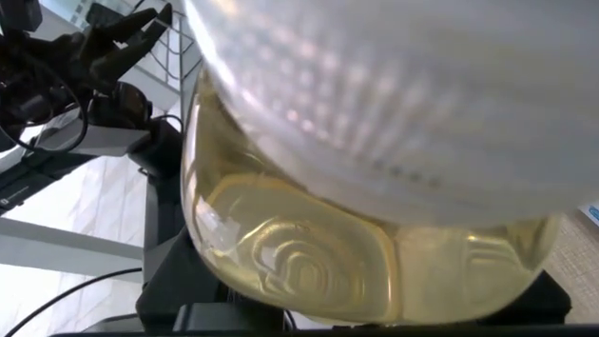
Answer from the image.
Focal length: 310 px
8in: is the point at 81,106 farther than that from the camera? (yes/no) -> Yes
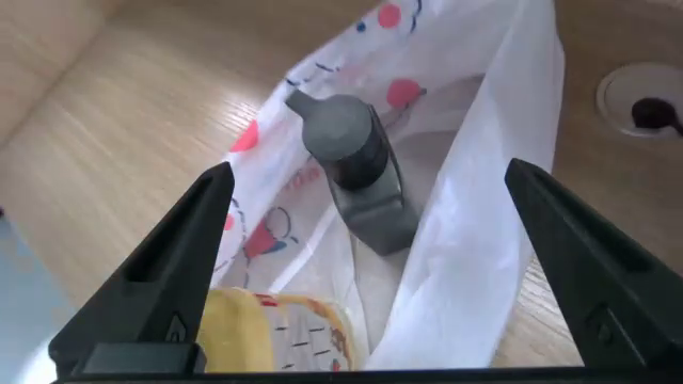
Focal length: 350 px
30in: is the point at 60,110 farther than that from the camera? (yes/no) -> No
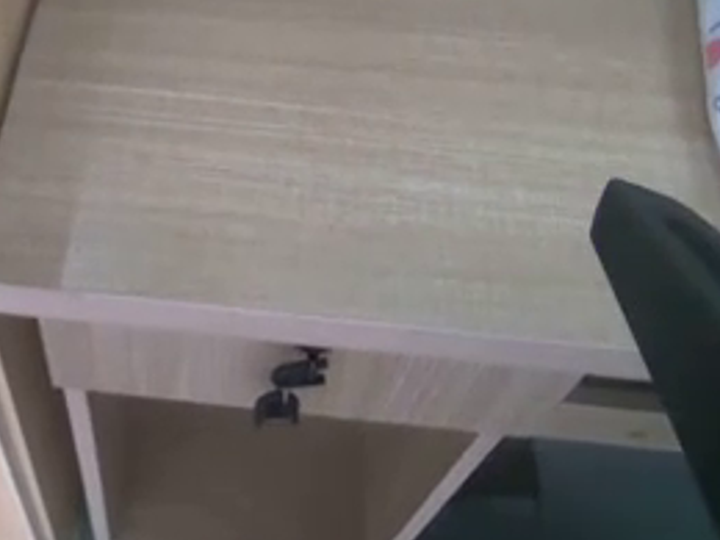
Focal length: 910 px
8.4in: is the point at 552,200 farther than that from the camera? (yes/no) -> Yes
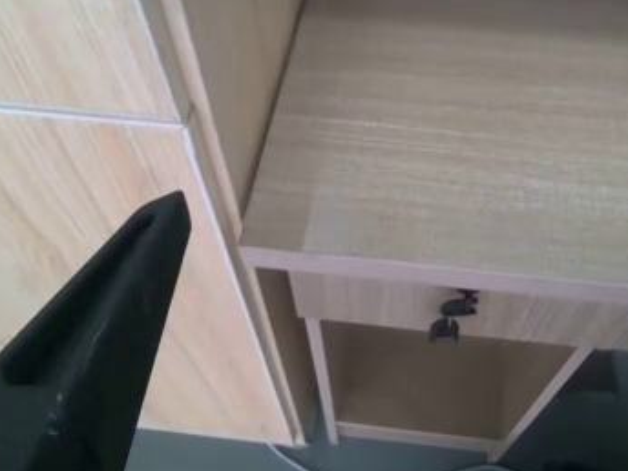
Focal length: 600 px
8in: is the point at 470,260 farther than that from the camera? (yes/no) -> Yes
